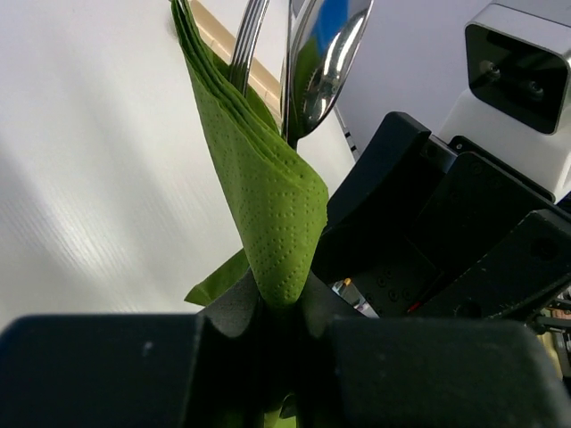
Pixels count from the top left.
From where this photo was taken, how far away is the spot at (327, 60) (cm)? A rough figure will do.
9 centimetres.
What's the distance from my viewpoint to the spot at (120, 108) (cm)? A rough figure will do.
30 centimetres.
Would the spot at (545, 227) be more than 7 centimetres from the camera in this shot? (Y/N)
Y.
Say how far the spot at (545, 227) is from the spot at (120, 108). Answer in cm. A rough figure will do.
31 centimetres.
What's the range from the camera to the spot at (217, 143) (cm)? A rough figure will do.
9 centimetres.
